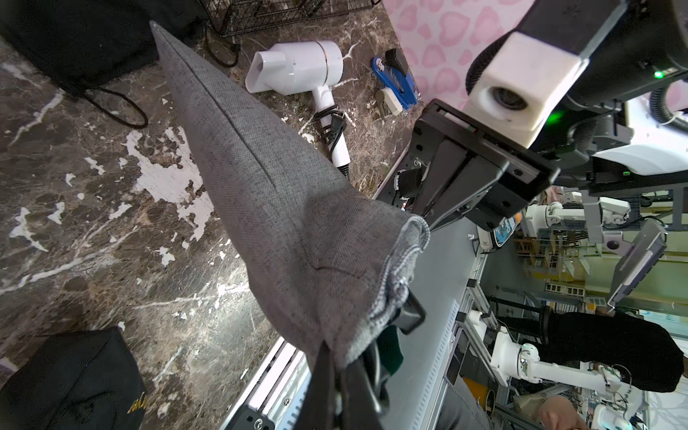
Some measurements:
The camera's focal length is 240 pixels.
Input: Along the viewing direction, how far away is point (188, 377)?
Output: 314 millimetres.
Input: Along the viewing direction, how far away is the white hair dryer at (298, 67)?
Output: 358 millimetres.
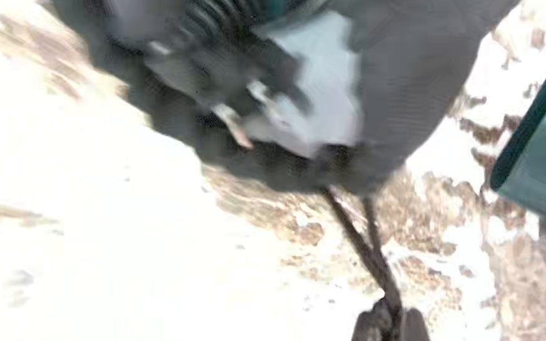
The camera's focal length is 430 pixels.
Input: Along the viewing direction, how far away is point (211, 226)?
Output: 205 millimetres.
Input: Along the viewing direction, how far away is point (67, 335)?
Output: 206 millimetres.
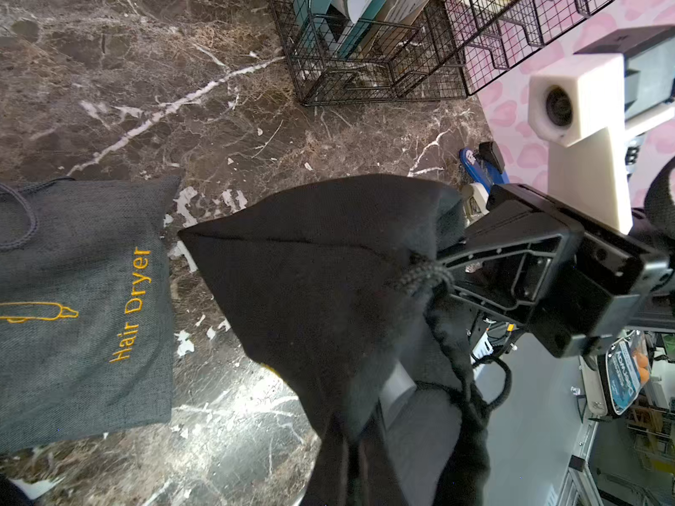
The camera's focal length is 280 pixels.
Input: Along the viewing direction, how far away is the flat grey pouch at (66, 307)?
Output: 199 millimetres.
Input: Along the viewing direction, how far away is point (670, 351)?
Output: 896 millimetres.
